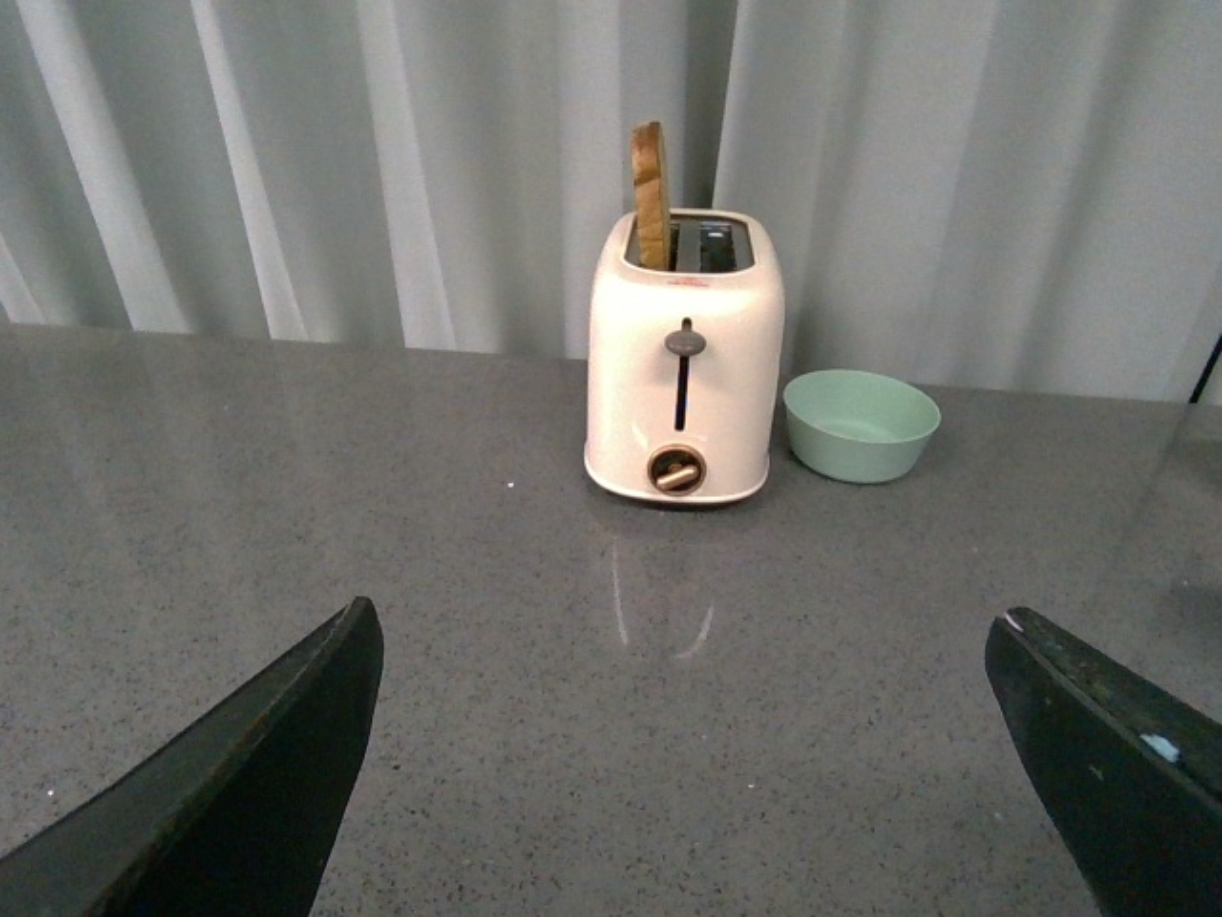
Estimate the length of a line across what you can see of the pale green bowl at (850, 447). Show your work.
Actual size ≈ 11.2 cm
Edges: (789, 426), (938, 426)
Apparent size = 938 - 789 = 149 px
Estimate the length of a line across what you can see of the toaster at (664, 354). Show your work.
Actual size ≈ 12.2 cm
Edges: (590, 350), (778, 361)
Apparent size = √((778 - 590)² + (361 - 350)²) = 188 px
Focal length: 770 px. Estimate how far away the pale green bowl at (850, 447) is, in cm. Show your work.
Distance from the camera = focal length · actual size / apparent size = 770 · 11.2 / 149 = 57.9 cm
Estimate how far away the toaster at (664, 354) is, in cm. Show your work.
Distance from the camera = focal length · actual size / apparent size = 770 · 12.2 / 188 = 50.0 cm
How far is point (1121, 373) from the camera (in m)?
0.722
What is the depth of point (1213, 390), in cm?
72.1
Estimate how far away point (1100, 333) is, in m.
0.704
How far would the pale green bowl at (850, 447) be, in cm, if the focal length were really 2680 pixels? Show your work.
Distance from the camera = focal length · actual size / apparent size = 2680 · 11.2 / 149 = 201.4 cm
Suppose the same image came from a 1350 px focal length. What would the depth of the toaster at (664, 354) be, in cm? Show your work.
Distance from the camera = focal length · actual size / apparent size = 1350 · 12.2 / 188 = 87.6 cm
